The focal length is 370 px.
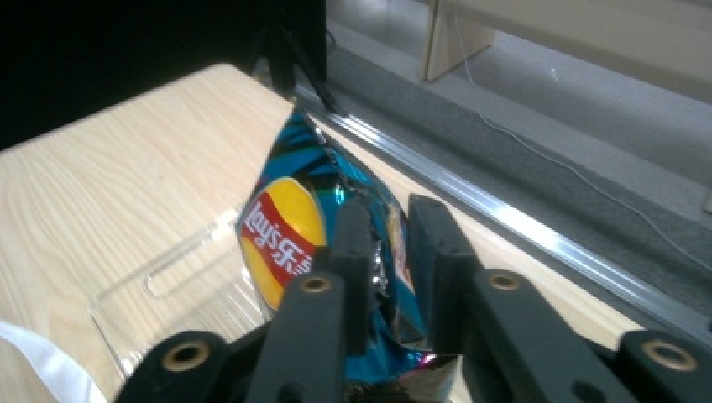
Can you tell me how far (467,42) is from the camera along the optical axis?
1649 mm

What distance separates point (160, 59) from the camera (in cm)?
122.9

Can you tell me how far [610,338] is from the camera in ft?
0.996

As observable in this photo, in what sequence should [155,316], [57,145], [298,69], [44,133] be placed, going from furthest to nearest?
[298,69] > [44,133] > [57,145] > [155,316]

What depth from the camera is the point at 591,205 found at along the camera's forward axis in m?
1.247

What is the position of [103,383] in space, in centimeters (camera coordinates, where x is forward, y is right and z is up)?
(28.1, -19.5, -14.0)

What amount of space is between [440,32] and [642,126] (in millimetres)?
931

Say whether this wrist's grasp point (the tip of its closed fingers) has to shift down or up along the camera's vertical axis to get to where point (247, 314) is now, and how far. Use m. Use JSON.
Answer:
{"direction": "down", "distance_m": 0.089}

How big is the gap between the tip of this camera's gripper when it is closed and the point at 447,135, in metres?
1.438

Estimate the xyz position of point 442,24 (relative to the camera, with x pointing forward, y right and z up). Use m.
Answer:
(1.457, 0.350, 0.721)

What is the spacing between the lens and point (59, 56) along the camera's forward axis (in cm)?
102.9

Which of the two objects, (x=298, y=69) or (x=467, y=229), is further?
(x=298, y=69)

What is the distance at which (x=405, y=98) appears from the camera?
1624 mm

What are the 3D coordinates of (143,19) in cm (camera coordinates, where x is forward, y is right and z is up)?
(112.5, -65.8, 57.5)

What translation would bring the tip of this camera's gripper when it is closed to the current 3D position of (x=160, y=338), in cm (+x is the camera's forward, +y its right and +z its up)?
(19.1, -17.2, -10.4)

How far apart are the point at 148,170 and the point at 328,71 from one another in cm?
146.1

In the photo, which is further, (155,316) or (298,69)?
(298,69)

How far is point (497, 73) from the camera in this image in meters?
1.749

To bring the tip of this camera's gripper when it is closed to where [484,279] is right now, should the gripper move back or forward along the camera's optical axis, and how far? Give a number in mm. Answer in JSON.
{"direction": "back", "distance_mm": 40}

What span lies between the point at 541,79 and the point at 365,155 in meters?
1.632

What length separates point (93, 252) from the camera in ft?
1.164

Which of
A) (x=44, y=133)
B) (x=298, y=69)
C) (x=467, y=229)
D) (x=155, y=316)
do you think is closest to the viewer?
(x=155, y=316)

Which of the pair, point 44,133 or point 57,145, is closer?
point 57,145

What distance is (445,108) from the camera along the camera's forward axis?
1579 mm

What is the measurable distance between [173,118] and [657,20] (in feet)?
4.196

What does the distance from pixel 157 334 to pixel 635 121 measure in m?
1.885

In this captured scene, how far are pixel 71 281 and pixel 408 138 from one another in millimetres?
1271
